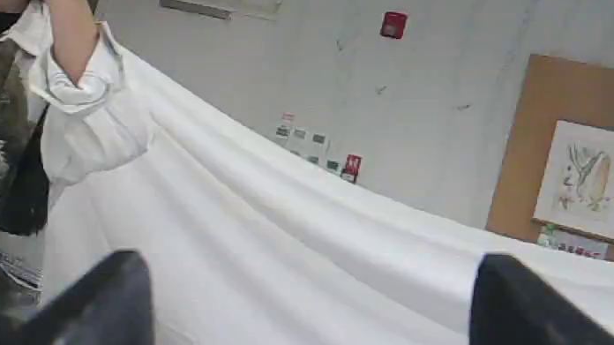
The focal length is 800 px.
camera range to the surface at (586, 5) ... 3.87 m
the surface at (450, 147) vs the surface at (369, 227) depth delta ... 2.70 m
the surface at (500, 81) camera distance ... 3.96 m
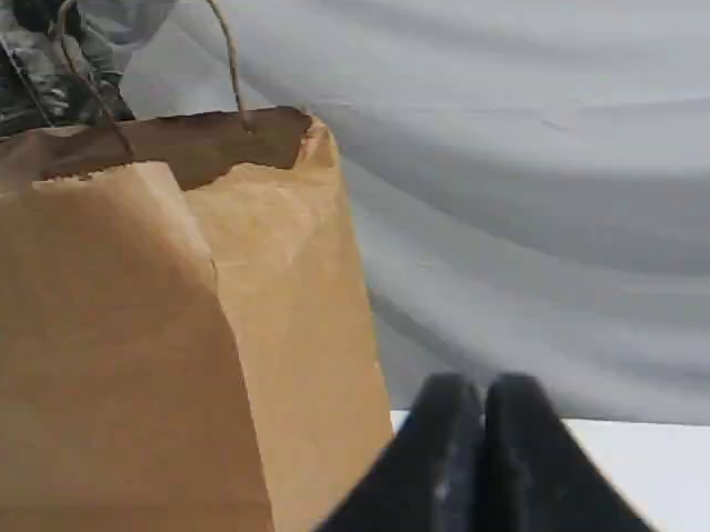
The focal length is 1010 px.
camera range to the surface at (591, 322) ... 1.18 m
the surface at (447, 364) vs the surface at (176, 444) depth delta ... 0.94 m
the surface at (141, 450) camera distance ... 0.35 m
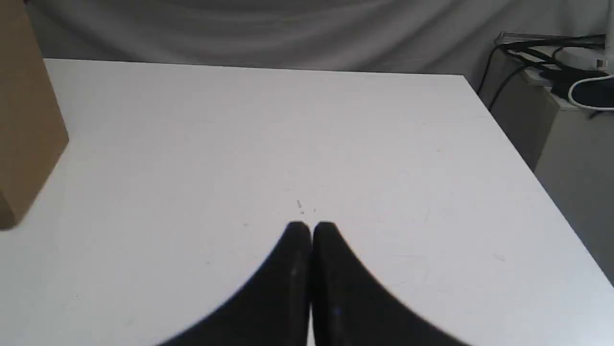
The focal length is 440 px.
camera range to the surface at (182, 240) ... 0.35 m
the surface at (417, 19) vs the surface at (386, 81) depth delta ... 0.45 m
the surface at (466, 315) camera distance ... 0.30 m
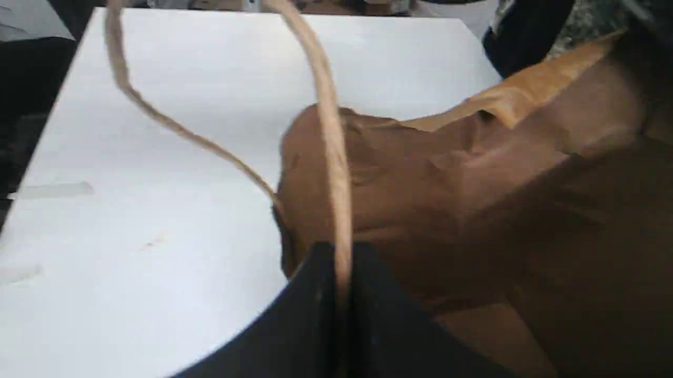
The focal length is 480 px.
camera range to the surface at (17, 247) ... 0.44 m
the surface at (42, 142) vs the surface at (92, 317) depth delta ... 0.15 m
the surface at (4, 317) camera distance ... 0.39 m
